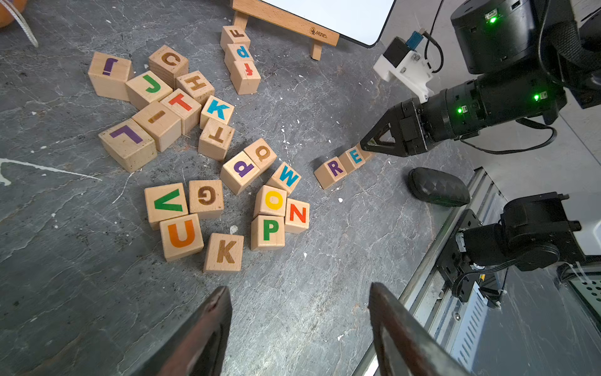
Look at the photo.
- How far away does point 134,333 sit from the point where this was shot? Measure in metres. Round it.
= 0.17
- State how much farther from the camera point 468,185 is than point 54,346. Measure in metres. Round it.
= 0.39
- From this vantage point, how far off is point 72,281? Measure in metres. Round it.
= 0.16
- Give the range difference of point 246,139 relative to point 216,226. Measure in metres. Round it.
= 0.06
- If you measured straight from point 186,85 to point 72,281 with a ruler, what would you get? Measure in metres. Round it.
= 0.20
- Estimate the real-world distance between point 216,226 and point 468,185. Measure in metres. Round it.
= 0.61
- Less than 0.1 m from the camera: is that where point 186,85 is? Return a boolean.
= false
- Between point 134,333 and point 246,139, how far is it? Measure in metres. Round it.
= 0.21
